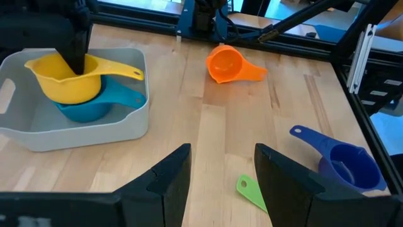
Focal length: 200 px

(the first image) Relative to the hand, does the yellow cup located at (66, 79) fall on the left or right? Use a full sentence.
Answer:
To line up with the yellow cup located at (66, 79), the gripper must shift left.
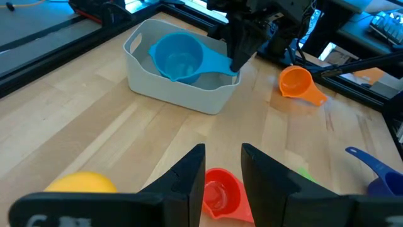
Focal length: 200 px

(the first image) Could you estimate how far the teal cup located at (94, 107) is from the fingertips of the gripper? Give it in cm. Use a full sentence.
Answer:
From the fingertips, the distance to the teal cup located at (94, 107) comes to 27.6 cm.
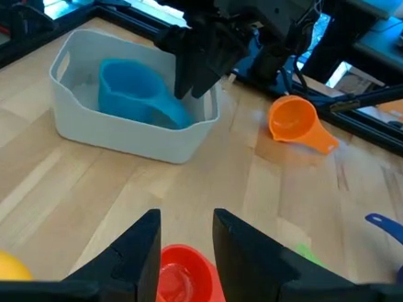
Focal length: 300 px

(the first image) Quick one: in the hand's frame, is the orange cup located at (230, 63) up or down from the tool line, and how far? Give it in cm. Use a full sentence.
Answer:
On the wrist cam picture, the orange cup located at (230, 63) is away from where the fingers aim, vertically, by 1.3 cm up.
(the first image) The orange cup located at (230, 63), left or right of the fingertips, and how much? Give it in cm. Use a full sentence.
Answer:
Measured left/right from the fingertips, the orange cup located at (230, 63) sits 4.4 cm right.
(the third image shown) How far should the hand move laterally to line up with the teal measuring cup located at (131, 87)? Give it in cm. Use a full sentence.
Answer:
The side-to-side move that centers the gripper on the teal measuring cup located at (131, 87) is 4.8 cm left.
